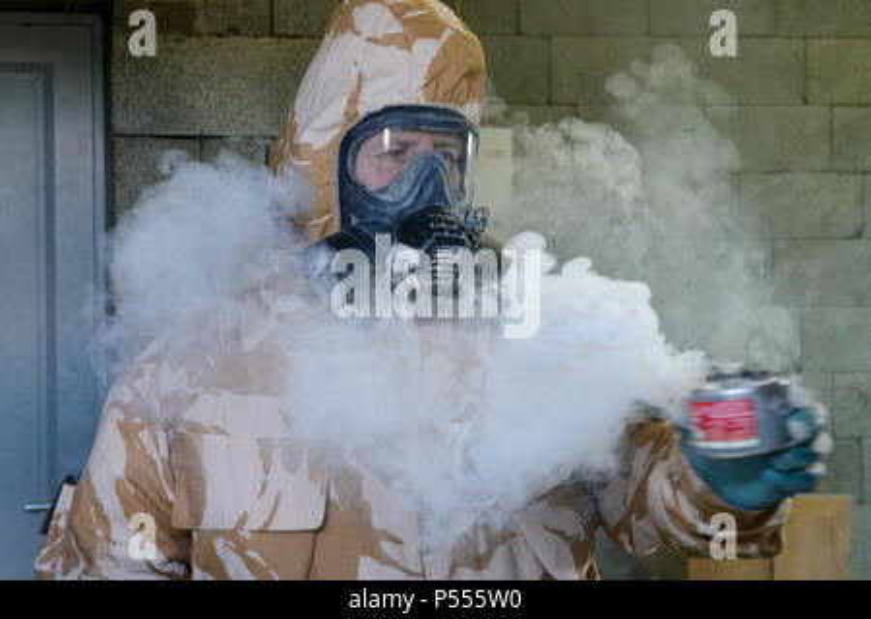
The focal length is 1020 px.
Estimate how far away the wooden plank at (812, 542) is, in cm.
308.4
